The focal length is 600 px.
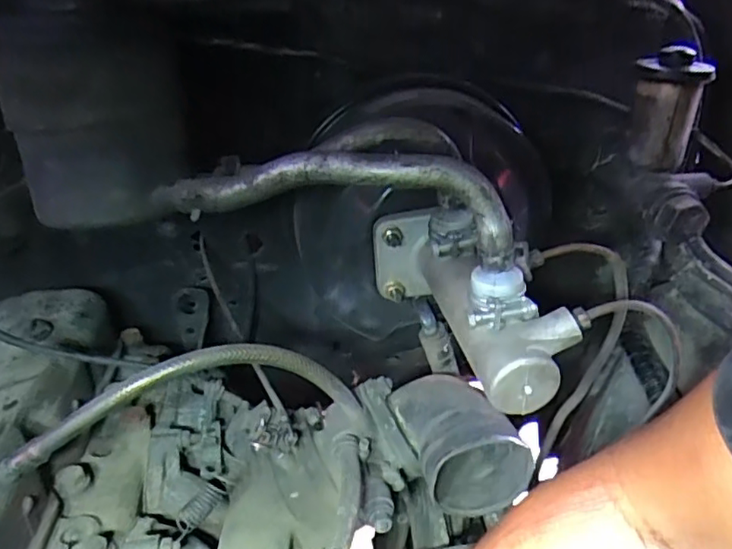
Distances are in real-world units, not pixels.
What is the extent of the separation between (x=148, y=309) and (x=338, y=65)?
0.352 metres

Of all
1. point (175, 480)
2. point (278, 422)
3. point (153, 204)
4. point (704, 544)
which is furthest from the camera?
point (175, 480)

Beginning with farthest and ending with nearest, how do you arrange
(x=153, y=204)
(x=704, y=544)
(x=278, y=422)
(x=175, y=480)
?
(x=175, y=480) > (x=278, y=422) > (x=153, y=204) > (x=704, y=544)

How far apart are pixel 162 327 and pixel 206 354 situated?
0.347 meters

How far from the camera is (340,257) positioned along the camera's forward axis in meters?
0.434

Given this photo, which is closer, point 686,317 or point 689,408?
point 689,408

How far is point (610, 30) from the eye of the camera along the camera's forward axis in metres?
0.484

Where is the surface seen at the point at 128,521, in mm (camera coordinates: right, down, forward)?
(-156, 163, 397)

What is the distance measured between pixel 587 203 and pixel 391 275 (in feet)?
0.733

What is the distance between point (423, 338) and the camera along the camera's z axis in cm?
44.9

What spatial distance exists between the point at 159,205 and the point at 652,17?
413 mm

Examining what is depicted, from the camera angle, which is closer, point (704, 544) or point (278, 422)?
point (704, 544)

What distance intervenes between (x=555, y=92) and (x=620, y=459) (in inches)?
12.48

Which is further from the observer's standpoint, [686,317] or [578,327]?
[686,317]

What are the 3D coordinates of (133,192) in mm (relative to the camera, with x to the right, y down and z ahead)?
(-126, -45, 326)

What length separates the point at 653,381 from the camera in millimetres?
450

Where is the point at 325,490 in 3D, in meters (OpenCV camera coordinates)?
(-0.028, 0.146, 0.409)

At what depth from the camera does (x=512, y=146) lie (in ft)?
1.382

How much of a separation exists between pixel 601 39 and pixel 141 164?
37.4 centimetres

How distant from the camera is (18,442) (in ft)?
1.175

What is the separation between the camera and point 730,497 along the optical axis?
24.0cm

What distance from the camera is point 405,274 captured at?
0.434 m

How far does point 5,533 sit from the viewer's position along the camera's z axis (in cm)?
32.7
